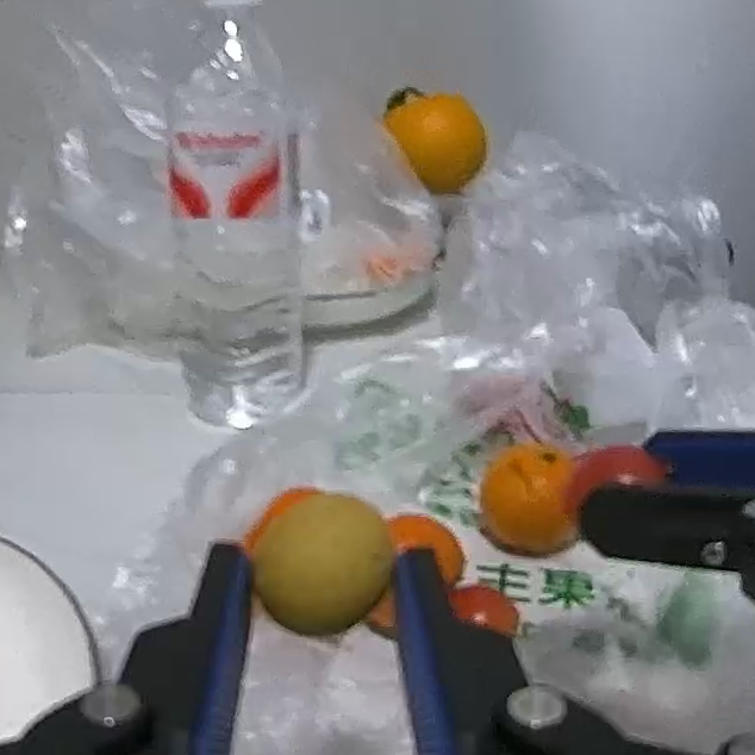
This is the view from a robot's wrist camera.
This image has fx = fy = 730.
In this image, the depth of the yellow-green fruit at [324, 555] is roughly 11.4 centimetres.
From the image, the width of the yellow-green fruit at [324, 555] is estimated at 2.3 centimetres.
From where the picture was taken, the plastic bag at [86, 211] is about 40.5 centimetres away.
